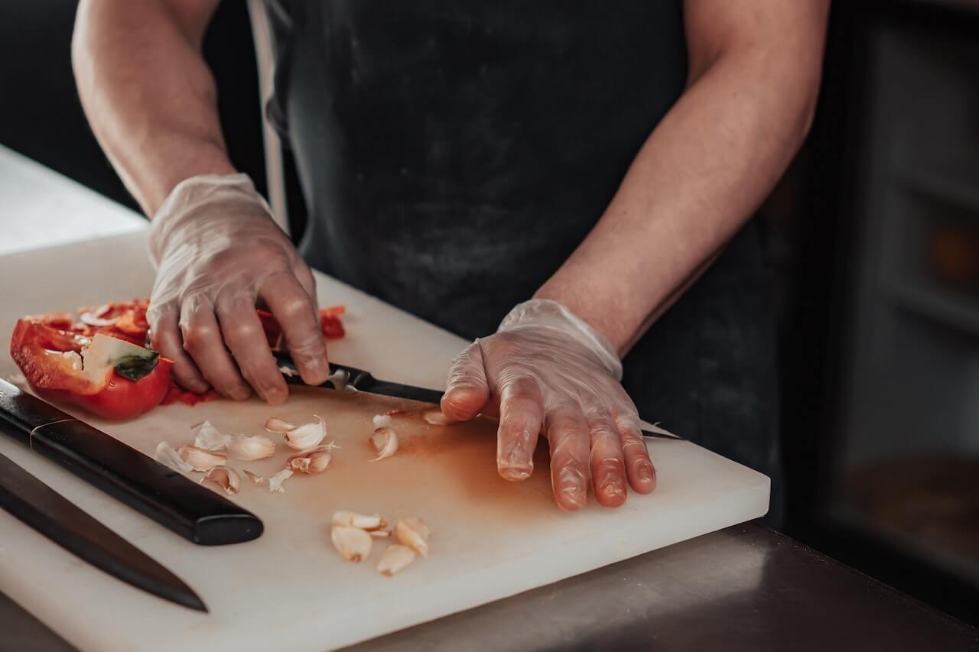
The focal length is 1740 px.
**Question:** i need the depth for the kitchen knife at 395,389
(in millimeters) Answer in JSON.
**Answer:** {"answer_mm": 983}

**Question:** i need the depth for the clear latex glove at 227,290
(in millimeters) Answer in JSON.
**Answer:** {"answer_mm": 1017}

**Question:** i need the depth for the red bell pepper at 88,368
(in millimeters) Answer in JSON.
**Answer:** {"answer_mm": 946}

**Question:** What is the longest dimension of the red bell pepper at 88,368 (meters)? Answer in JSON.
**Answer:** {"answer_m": 0.090}

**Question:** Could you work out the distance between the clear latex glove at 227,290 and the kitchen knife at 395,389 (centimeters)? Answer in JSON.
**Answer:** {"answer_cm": 12.0}

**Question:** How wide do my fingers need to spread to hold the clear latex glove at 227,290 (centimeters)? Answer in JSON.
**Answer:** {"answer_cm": 9.8}

